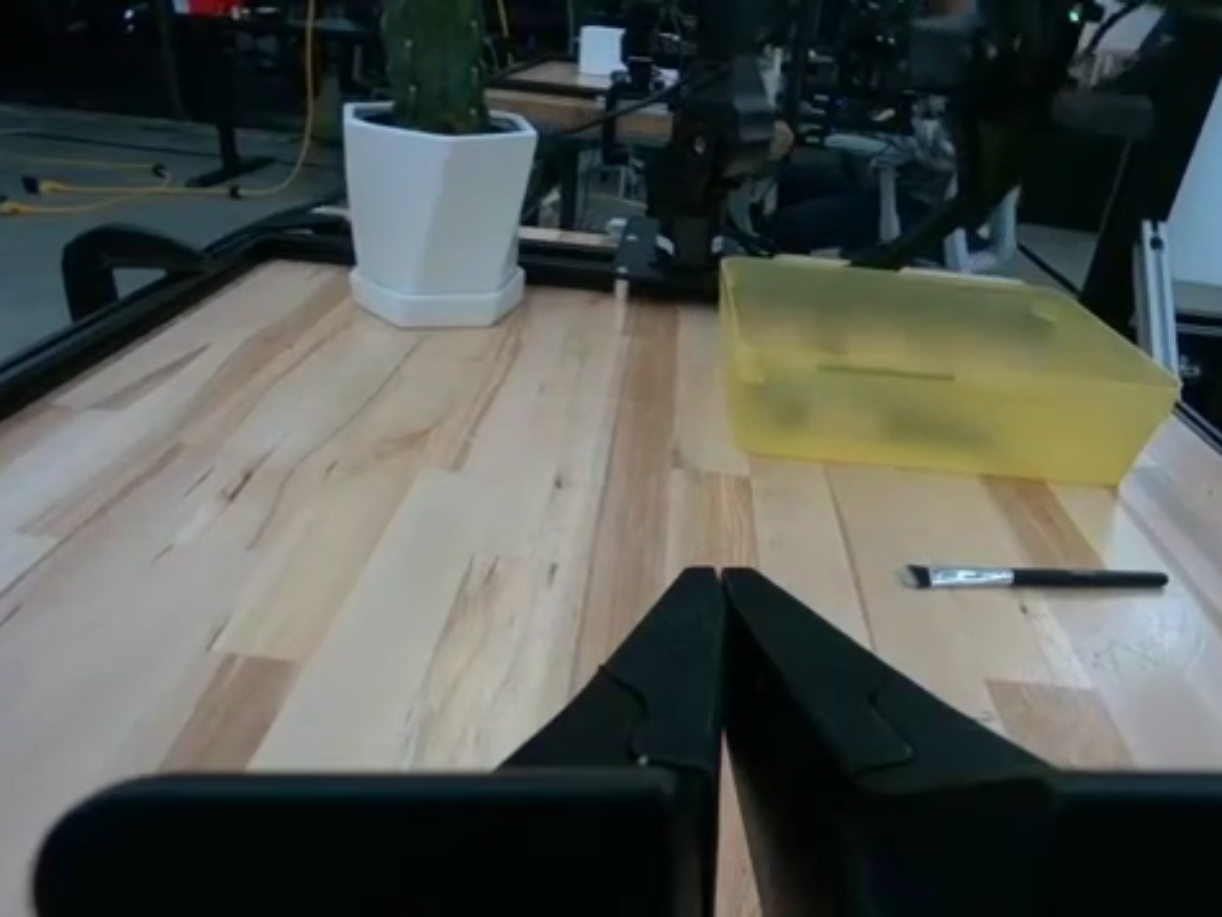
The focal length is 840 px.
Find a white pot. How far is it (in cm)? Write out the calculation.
Position in the image: (437, 186)
Opposite edges: (440, 137), (440, 324)
Apparent size = 324 - 137 = 187 px
Real size: about 13.2 cm
Distance = focal length * real size / apparent size = 840 * 13.2 / 187 = 59.3 cm
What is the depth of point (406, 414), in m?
0.493
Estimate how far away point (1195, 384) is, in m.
0.723
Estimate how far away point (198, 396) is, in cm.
48.8
